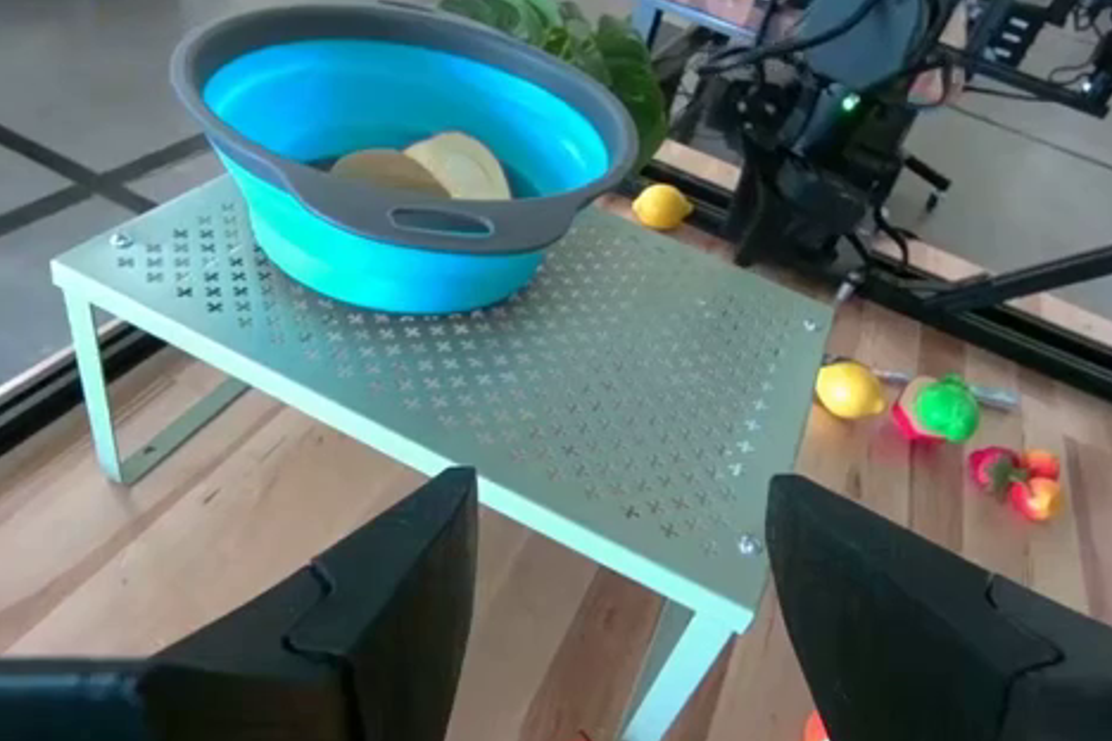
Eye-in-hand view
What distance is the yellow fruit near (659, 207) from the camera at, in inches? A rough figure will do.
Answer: 29 inches
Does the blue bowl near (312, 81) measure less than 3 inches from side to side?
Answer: No
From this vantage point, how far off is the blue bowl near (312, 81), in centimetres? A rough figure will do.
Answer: 39 centimetres
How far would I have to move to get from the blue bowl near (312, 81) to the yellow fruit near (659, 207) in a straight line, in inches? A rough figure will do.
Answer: 17 inches
